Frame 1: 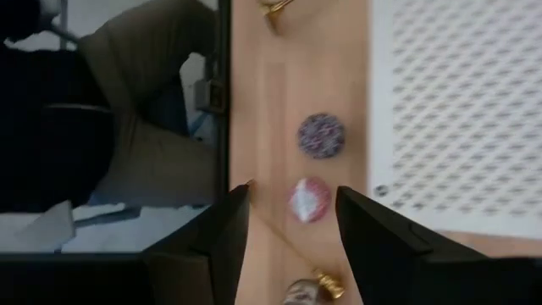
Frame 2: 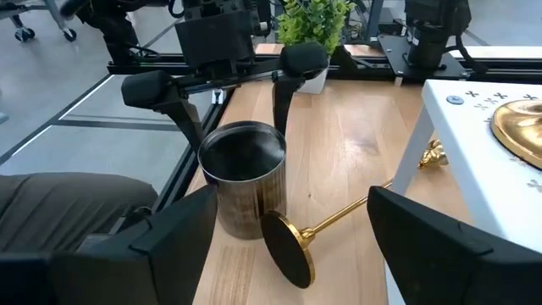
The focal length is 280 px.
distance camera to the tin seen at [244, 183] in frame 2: 207 mm
